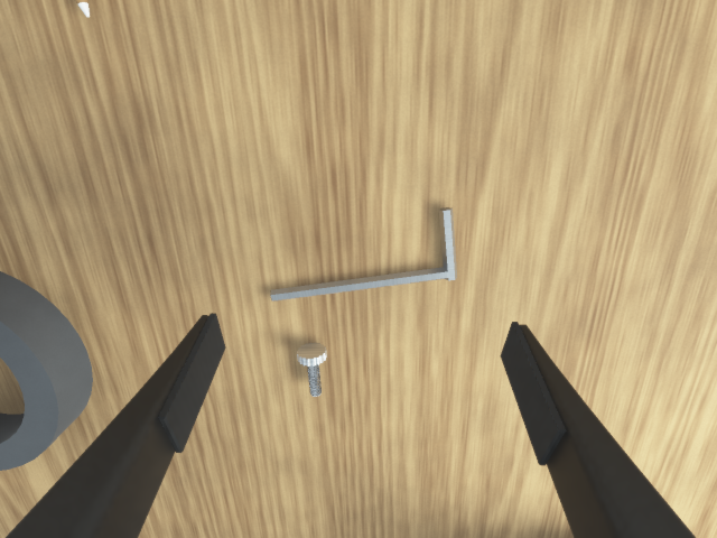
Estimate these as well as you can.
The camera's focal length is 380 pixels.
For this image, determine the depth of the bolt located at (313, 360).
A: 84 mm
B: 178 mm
B: 178 mm
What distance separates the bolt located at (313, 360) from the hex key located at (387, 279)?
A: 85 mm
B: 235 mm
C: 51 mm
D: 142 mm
C: 51 mm
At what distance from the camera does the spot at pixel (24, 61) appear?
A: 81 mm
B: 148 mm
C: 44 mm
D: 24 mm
B: 148 mm
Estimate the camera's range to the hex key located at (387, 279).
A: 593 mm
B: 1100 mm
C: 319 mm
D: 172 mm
D: 172 mm
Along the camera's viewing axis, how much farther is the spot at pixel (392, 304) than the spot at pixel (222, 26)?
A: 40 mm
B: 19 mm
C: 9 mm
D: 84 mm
A: 40 mm
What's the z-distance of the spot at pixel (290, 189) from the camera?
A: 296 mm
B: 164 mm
B: 164 mm
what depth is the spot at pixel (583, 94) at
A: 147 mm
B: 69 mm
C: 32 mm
A: 147 mm
